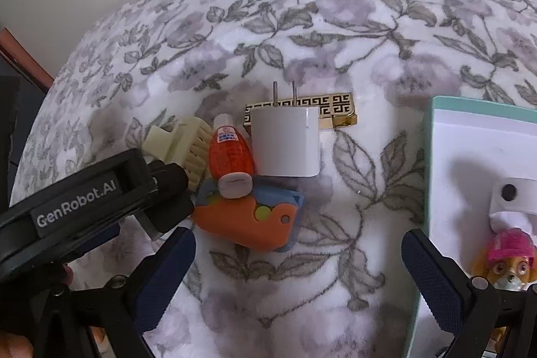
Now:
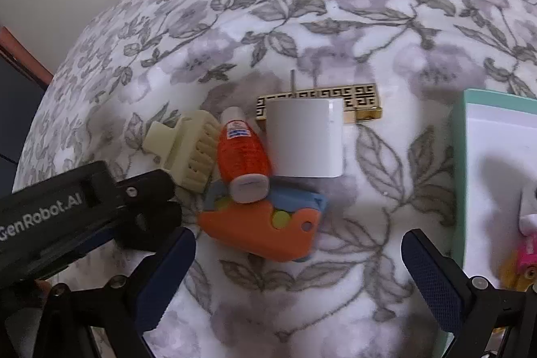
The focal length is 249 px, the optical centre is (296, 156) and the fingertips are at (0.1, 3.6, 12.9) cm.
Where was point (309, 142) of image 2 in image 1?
[287, 145]
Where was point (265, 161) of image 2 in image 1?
[250, 161]
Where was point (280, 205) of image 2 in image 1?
[262, 201]
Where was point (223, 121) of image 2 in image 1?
[215, 126]
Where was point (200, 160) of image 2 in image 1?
[194, 162]
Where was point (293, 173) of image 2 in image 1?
[274, 172]
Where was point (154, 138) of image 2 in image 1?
[153, 141]
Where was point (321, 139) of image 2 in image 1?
[298, 143]
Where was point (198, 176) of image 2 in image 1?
[192, 176]
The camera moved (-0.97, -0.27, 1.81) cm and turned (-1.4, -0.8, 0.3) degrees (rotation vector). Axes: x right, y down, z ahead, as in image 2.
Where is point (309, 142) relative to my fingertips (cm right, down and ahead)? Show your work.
Match in image 1: (287, 145)
Lens distortion: small
With the camera's turn undone = (287, 145) rotated by (1.4, 0.8, -0.3) degrees = (290, 139)
Parallax in x = 290 − 309 = -19 px
Pixels from centre = 290 − 296 = -6 px
Depth = (focal length × move right − pixels from centre × move ahead) ÷ parallax = (249 × (-0.97) − (-6) × 1.81) ÷ (-19) = (-241.53 − (-10.86)) ÷ (-19) = -230.67 ÷ (-19) = 12.1 cm
Right of the camera = (x − centre x) × depth ÷ focal length = (309 − 296) × 12.1 ÷ 249 = 0.6 cm
Down from the camera = (y − centre y) × depth ÷ focal length = (142 − 156) × 12.1 ÷ 249 = -0.7 cm
From the fingertips = (right, down, depth) − fingertips = (0.6, -0.7, 12.1) − (0.1, 3.6, 12.9) = (0.5, -4.3, -0.8) cm
Between the fingers? no
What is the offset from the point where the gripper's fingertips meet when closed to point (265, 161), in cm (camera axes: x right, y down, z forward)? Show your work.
Match in image 1: (250, 161)
Lens distortion: too large to triangulate
Estimated depth ≈ 13.3 cm
Right of the camera = (x − centre x) × depth ÷ focal length = (265 − 296) × 13.3 ÷ 249 = -1.7 cm
Down from the camera = (y − centre y) × depth ÷ focal length = (161 − 156) × 13.3 ÷ 249 = 0.3 cm
From the fingertips = (right, down, depth) − fingertips = (-1.7, 0.3, 13.3) − (0.1, 3.6, 12.9) = (-1.8, -3.3, 0.4) cm
Between the fingers? no
